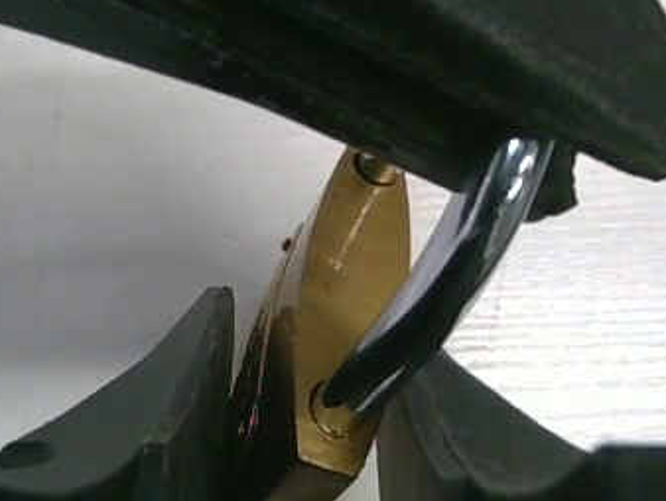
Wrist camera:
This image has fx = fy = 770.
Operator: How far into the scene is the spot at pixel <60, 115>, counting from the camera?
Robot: 19.5 cm
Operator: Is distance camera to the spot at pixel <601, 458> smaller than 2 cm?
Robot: nope
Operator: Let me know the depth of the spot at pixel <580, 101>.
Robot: 8.1 cm
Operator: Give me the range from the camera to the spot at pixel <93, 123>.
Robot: 19.4 cm
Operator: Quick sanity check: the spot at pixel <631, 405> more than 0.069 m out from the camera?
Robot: yep
